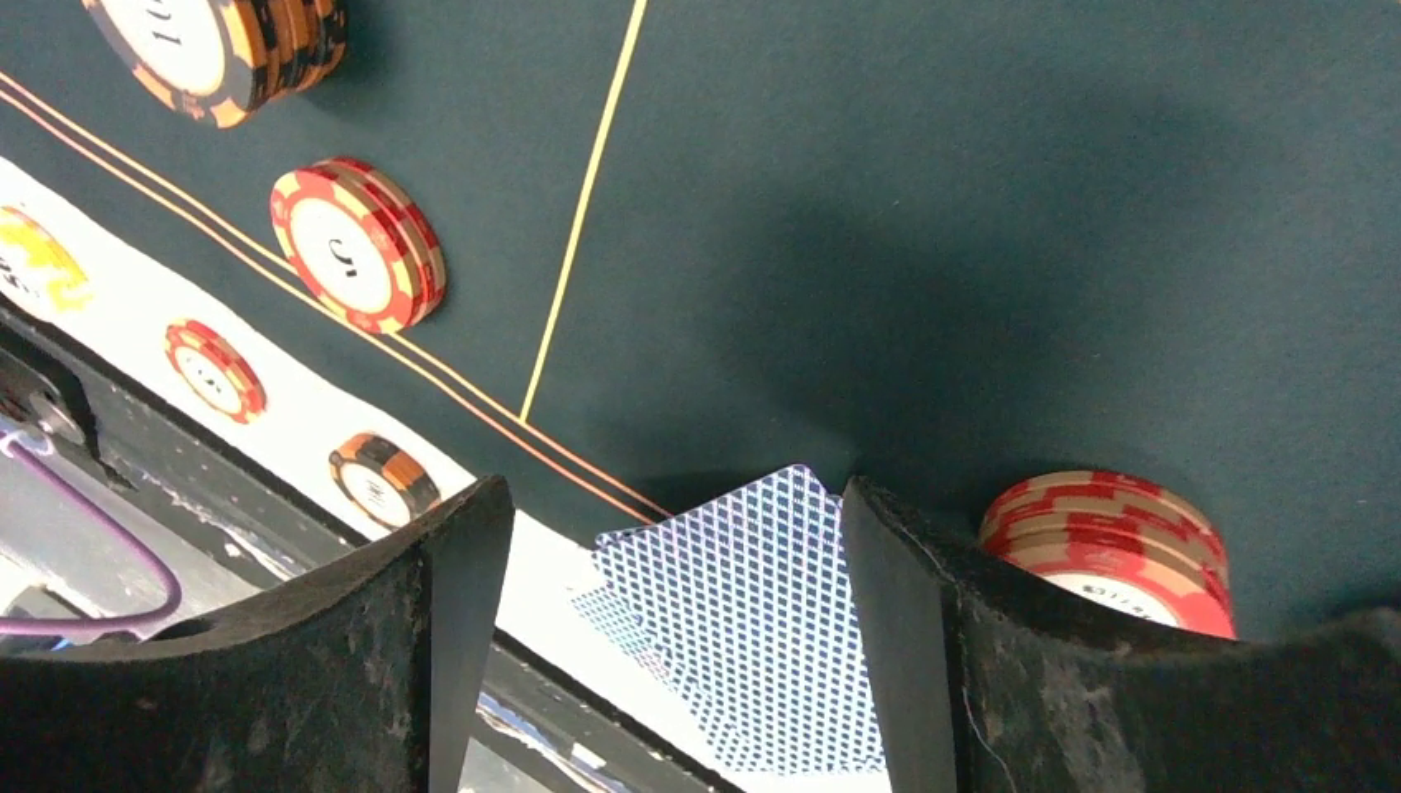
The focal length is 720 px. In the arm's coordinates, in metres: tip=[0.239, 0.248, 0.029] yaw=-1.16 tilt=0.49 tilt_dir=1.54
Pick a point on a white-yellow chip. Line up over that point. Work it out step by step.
White-yellow chip: at (45, 284)
Going straight down, the gripper lands at: (712, 444)
Error right in the image ~ -0.250 m
Error up in the image ~ -0.010 m (measured parallel to the ground, though from here the point appears above the landing spot)
Image right, in the arm's axes = (cos(yaw), sin(yaw)) = (cos(-1.16), sin(-1.16)) = (0.399, -0.917)
Image up, in the arm's axes = (-sin(yaw), cos(yaw)) = (0.917, 0.399)
Move = error right * image right + error up * image up = -0.250 * (0.399, -0.917) + (-0.010) * (0.917, 0.399) = (-0.109, 0.225) m
Target = tip + move = (0.239, 0.248) + (-0.109, 0.225) = (0.130, 0.473) m
Length of the move = sqrt((-0.109)**2 + 0.225**2) = 0.250 m
Lined up before moving (within 0.02 m)? 0.250 >= 0.02, so no
